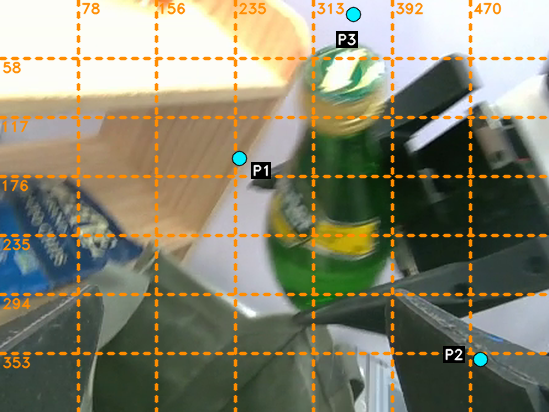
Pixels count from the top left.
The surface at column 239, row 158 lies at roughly 53 centimeters from the camera.
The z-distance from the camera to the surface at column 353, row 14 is 64 centimeters.
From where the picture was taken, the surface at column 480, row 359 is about 9 centimeters away.
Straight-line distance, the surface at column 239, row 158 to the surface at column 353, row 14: 26 centimeters.
